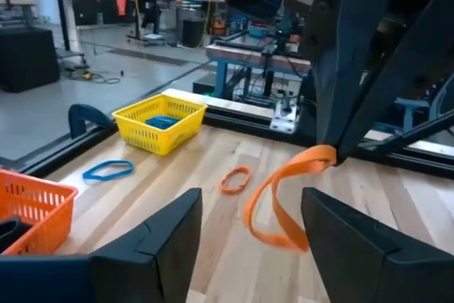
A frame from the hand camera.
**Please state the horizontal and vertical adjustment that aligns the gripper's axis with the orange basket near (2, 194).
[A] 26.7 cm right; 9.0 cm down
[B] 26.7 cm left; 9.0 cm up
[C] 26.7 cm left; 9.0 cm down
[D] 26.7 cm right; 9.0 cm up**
[C] 26.7 cm left; 9.0 cm down

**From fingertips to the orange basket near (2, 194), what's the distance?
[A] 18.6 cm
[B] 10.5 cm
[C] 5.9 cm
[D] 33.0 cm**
[D] 33.0 cm

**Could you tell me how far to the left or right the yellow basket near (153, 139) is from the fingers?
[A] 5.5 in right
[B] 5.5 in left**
[B] 5.5 in left

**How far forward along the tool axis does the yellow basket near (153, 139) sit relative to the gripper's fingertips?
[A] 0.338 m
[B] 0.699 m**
[A] 0.338 m

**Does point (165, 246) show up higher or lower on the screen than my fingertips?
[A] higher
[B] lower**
[B] lower

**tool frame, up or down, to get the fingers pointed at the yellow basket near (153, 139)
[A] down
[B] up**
[A] down

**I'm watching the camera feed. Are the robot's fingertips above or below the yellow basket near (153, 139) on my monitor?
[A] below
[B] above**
[A] below

